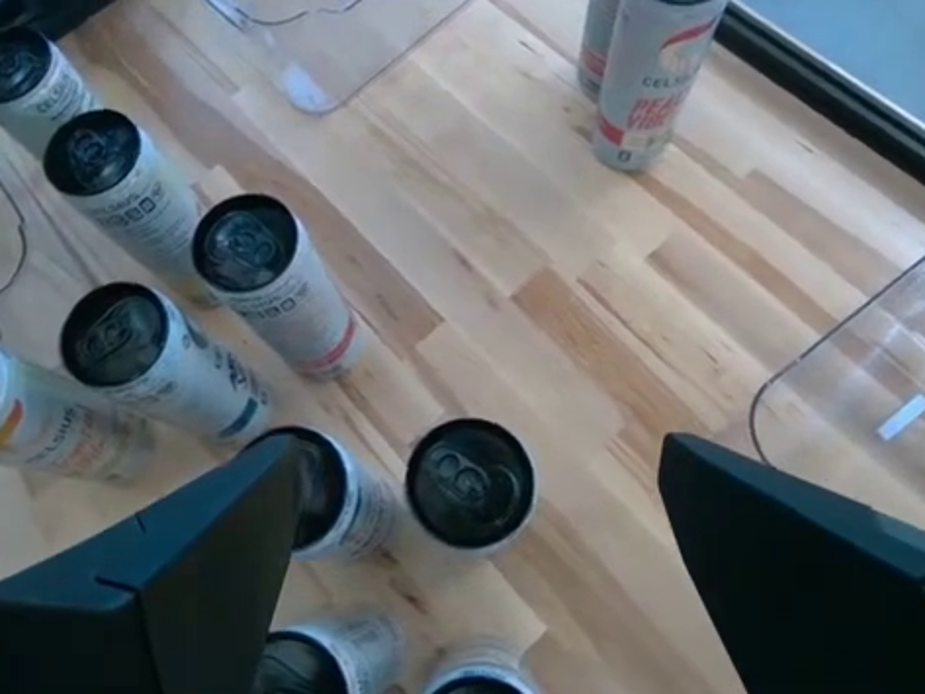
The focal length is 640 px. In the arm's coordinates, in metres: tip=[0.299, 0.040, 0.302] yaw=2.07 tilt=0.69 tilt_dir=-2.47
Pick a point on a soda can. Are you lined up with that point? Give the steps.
Soda can: at (139, 352)
Going straight down, the gripper lands at: (507, 517)
Offset right in the image ≈ -0.170 m
Offset up in the image ≈ 0.076 m
Image right, in the arm's axes = (cos(yaw), sin(yaw)) = (cos(2.07), sin(2.07)) = (-0.479, 0.878)
Image up, in the arm's axes = (-sin(yaw), cos(yaw)) = (-0.878, -0.479)
Move = offset right × image right + offset up × image up = -0.170 × (-0.479, 0.878) + 0.076 × (-0.878, -0.479) = (0.015, -0.186) m
Goal = tip + move = (0.299, 0.040) + (0.015, -0.186) = (0.314, -0.146) m
Distance to move = √(0.015² + (-0.186)²) = 0.187 m
Lined up (within 0.02 m)? 0.187 ≥ 0.02, so no
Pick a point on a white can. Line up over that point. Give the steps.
White can: at (106, 167)
Going straight down, the gripper lands at: (507, 517)
Offset right in the image ≈ -0.206 m
Offset up in the image ≈ 0.180 m
Image right, in the arm's axes = (cos(yaw), sin(yaw)) = (cos(2.07), sin(2.07)) = (-0.479, 0.878)
Image up, in the arm's axes = (-sin(yaw), cos(yaw)) = (-0.878, -0.479)
Move = offset right × image right + offset up × image up = -0.206 × (-0.479, 0.878) + 0.180 × (-0.878, -0.479) = (-0.059, -0.267) m
Goal = tip + move = (0.299, 0.040) + (-0.059, -0.267) = (0.240, -0.227) m
Distance to move = √((-0.059)² + (-0.267)²) = 0.273 m
Lined up to begin with (within 0.02 m)? 0.273 ≥ 0.02, so no
